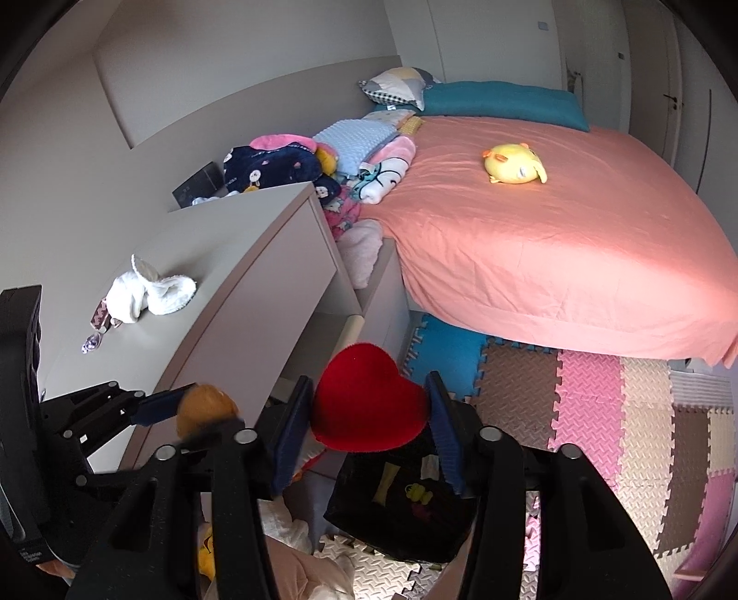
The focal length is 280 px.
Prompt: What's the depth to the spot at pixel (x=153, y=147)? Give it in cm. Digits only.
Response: 48.2

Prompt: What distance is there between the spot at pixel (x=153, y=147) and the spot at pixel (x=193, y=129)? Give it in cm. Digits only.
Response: 14.5

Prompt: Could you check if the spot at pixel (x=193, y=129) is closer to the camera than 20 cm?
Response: no

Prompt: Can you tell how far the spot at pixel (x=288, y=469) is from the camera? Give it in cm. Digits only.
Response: 7.5

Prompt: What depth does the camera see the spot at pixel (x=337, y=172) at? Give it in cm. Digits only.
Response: 77.3

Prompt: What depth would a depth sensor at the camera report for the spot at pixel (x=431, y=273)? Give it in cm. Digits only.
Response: 80.7

